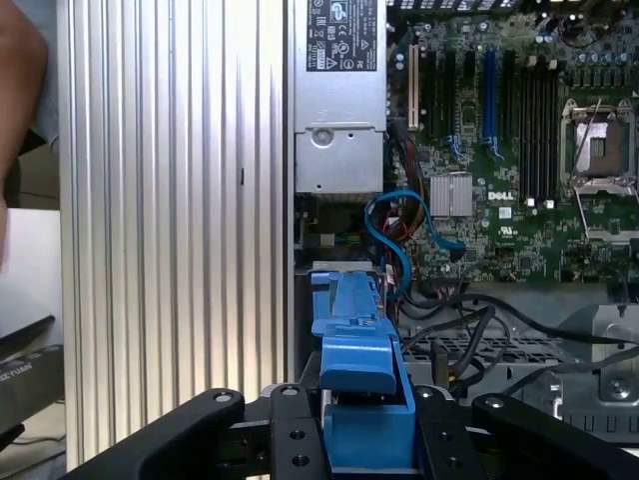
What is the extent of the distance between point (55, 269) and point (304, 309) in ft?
1.450

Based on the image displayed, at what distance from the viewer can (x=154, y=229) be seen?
0.449 metres

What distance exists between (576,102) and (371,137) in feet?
0.912

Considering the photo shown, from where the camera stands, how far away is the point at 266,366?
0.451m

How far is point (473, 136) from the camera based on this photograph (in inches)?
16.46

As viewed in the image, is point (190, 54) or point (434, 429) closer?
point (434, 429)

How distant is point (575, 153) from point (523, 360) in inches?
8.87

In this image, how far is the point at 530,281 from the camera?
42.5 cm

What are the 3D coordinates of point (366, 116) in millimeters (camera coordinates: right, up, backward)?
(34, 91, -280)

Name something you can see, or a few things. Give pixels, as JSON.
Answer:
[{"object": "blue cable", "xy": [402, 257]}]

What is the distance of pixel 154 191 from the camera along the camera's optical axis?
44.8cm

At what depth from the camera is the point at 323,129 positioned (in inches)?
11.12

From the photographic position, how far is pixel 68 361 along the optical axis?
46.2cm

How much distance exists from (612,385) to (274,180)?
1.245 feet

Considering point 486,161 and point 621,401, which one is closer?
point 621,401

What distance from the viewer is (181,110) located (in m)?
0.447

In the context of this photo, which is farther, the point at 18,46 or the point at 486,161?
the point at 18,46

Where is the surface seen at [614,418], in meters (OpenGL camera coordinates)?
(0.261, -0.152, -0.345)
